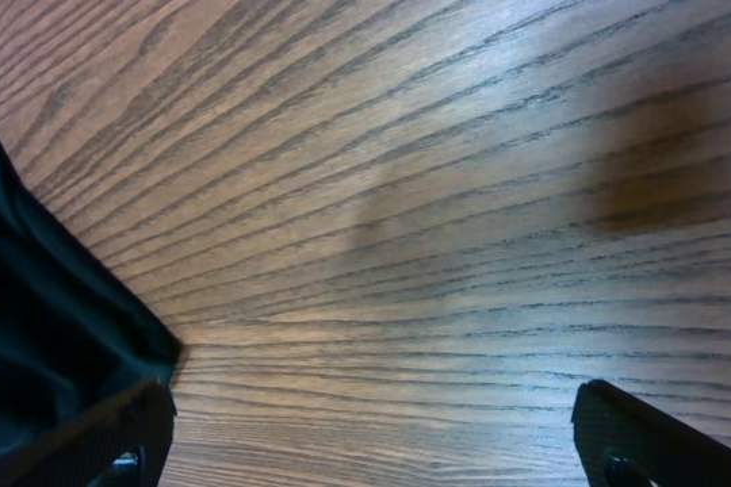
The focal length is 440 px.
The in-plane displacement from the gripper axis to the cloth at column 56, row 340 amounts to 17.1 cm to the left and 7.5 cm down.
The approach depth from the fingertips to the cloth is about 11.8 cm.
